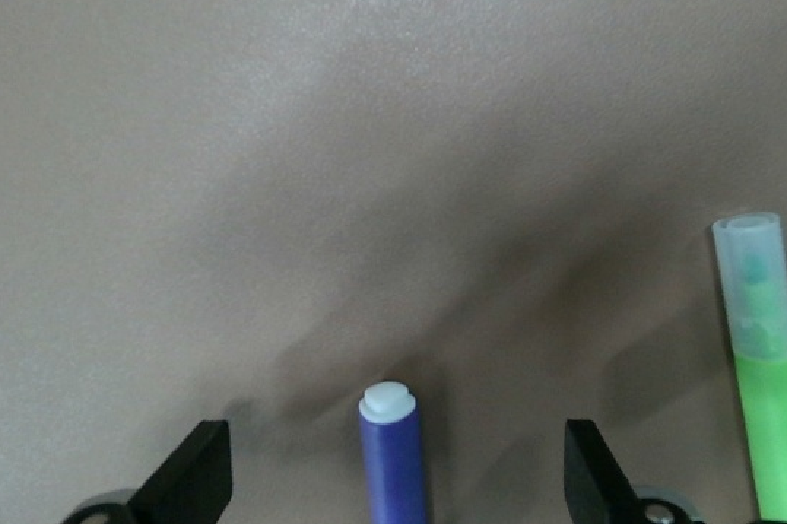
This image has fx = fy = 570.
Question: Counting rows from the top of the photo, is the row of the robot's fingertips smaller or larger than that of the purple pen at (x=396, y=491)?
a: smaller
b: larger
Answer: a

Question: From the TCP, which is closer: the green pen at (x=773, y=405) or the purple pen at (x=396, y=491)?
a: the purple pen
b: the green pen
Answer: a

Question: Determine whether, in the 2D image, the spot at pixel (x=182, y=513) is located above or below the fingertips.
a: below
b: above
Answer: a

